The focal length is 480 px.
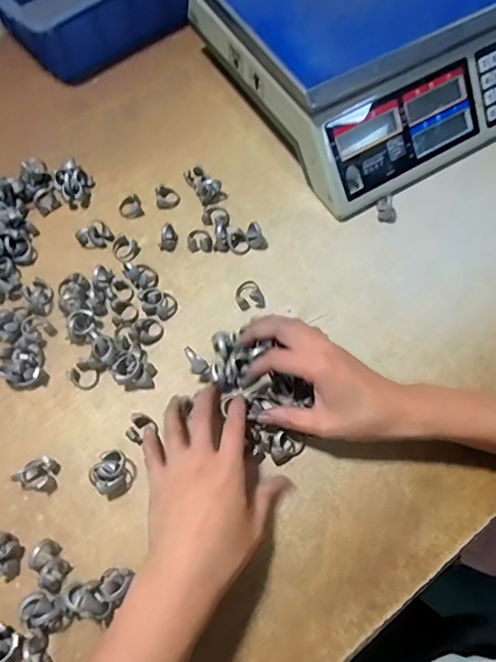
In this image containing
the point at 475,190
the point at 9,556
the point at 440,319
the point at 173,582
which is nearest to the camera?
the point at 173,582

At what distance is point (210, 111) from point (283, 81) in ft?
0.437

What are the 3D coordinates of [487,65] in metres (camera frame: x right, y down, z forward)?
(0.244, -0.271, 0.488)

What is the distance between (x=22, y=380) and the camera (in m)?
0.404

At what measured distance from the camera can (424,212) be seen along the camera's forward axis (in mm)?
483

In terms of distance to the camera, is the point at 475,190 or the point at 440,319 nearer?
the point at 440,319

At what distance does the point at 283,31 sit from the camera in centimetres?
45.1

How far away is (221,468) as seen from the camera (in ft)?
1.083

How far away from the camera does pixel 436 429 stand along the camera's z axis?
341 mm

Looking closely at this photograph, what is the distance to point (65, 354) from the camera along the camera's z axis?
428mm

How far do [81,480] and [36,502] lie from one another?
3.7cm

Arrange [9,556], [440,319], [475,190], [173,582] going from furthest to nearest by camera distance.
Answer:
[475,190]
[440,319]
[9,556]
[173,582]

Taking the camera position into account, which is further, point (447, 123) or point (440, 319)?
point (447, 123)

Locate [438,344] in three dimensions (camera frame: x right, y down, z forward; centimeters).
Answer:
(17.1, 1.2, 42.8)

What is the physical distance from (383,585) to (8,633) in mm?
266

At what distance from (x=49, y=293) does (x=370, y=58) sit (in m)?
0.368

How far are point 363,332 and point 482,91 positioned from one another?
295 mm

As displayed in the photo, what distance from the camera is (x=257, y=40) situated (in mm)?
448

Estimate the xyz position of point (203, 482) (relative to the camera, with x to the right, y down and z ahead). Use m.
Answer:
(-0.030, 0.103, 0.325)

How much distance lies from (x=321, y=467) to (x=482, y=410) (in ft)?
0.417

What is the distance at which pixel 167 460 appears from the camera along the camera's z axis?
1.150 feet

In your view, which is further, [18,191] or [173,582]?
[18,191]

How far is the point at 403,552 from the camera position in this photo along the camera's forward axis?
0.356 metres
